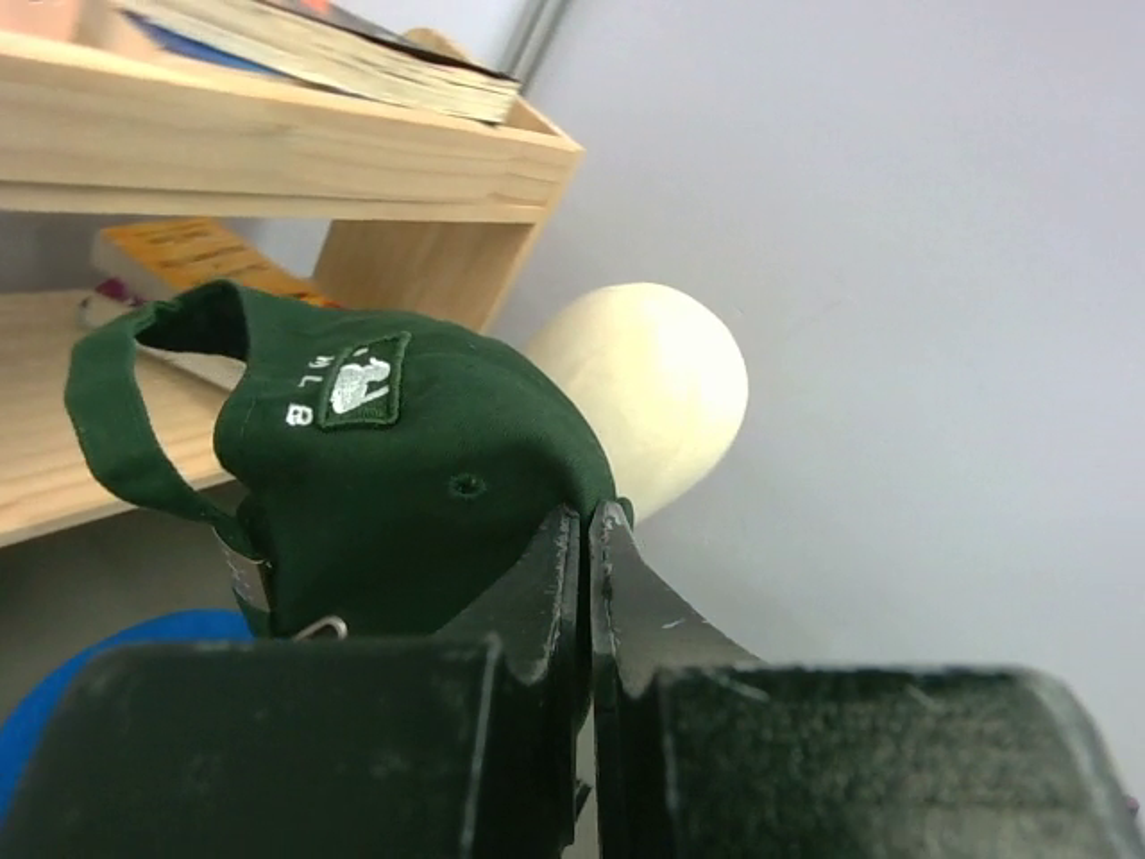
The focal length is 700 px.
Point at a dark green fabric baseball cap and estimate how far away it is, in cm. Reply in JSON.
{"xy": [403, 451], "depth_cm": 15.0}
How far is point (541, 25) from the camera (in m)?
0.749
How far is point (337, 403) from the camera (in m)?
0.157
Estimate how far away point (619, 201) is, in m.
0.761
